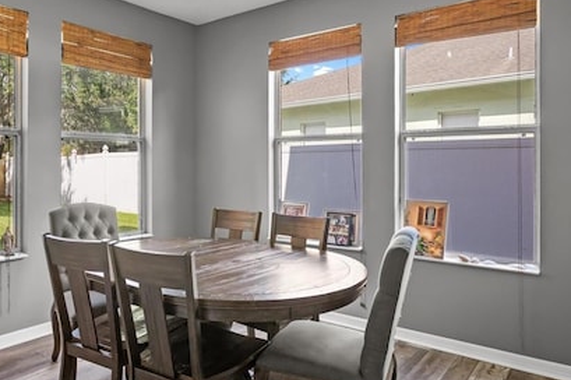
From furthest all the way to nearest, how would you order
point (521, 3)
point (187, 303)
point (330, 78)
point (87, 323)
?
1. point (330, 78)
2. point (521, 3)
3. point (87, 323)
4. point (187, 303)

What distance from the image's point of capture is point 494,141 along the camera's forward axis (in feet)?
10.5

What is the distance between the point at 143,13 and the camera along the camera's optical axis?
402cm

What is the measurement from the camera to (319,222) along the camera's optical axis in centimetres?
294

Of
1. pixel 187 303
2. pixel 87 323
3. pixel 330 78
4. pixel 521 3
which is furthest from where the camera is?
pixel 330 78

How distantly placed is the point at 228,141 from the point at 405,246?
2893 millimetres

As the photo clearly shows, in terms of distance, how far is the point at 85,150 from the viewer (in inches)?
143

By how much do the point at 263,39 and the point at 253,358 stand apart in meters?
2.99

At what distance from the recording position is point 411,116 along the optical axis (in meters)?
3.49

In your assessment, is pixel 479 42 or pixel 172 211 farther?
pixel 172 211

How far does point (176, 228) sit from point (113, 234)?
4.11ft

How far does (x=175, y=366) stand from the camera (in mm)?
1834

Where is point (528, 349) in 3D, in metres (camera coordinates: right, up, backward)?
(1.50, -0.99, -3.03)

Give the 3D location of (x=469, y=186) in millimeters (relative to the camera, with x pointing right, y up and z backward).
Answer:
(1260, 27, -3291)

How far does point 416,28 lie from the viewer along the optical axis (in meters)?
3.38

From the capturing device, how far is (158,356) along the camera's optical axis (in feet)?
5.93

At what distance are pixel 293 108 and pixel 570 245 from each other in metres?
2.26

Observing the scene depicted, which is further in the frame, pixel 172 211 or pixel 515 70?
pixel 172 211

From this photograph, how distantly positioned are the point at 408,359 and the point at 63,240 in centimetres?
231

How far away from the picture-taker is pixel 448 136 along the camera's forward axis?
3.33m

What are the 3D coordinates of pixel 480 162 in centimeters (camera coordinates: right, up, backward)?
(132, 19, -324)

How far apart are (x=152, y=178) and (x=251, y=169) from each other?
932 mm
